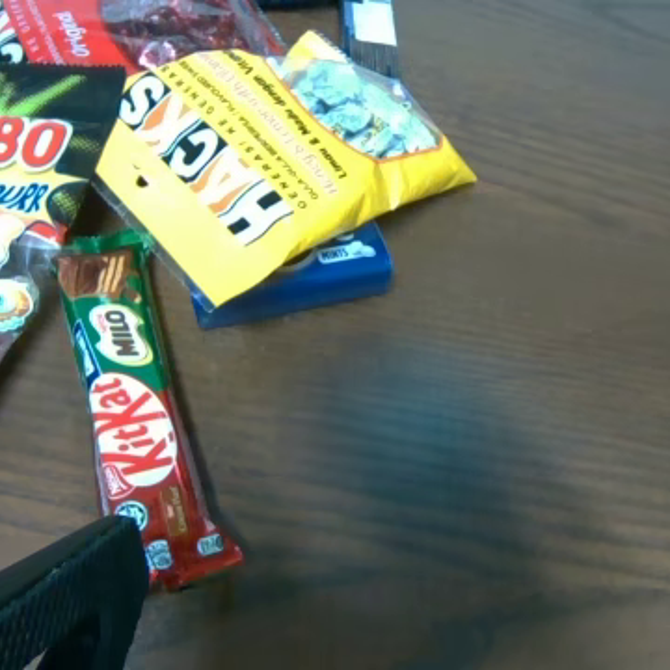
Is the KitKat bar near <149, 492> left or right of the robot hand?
Left!
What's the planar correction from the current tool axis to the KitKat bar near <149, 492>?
In gripper coordinates, pointing the fingers straight at the KitKat bar near <149, 492> calls for a shift of 78 mm to the left and 46 mm down.
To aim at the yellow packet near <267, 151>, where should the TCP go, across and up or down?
Approximately 54 mm to the left and 36 mm up.
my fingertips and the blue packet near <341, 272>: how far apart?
156 mm, roughly.
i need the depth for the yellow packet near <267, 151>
I'd say 218 mm.
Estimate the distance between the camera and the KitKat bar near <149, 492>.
The depth is 176 mm.
